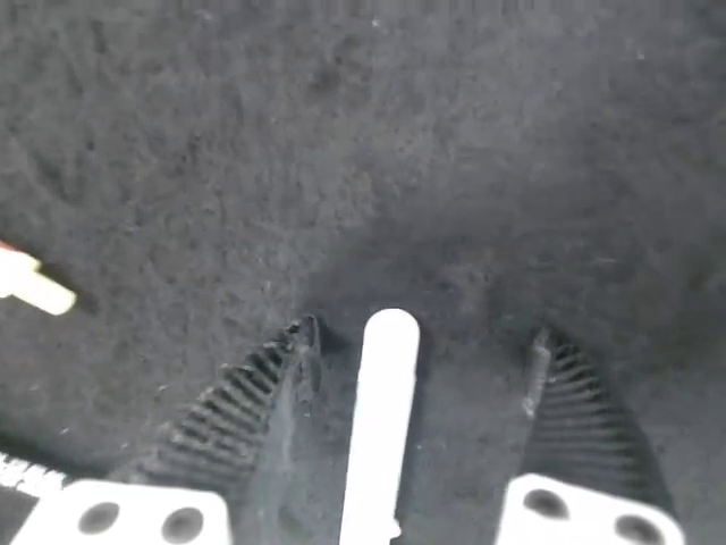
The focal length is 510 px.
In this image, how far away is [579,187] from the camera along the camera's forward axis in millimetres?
115

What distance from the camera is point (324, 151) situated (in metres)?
0.12

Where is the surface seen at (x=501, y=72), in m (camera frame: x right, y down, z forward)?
(0.030, -0.041, 0.108)

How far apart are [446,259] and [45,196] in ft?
0.33

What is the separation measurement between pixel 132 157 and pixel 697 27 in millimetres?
124

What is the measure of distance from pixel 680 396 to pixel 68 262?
0.16 m

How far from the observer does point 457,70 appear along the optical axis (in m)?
0.11

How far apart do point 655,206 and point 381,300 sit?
0.216 ft

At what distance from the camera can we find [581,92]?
0.11 meters

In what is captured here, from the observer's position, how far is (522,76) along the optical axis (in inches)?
4.25

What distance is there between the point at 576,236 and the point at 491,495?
3.11 inches

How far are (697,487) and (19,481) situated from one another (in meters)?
0.19

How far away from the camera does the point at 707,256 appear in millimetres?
118

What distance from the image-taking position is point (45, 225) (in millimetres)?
130

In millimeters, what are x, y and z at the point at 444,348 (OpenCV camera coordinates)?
(23, 21, 133)

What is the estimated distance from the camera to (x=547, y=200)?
0.12 m

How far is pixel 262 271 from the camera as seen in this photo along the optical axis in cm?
12.9

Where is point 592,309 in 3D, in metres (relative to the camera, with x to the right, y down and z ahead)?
(0.057, 0.011, 0.125)
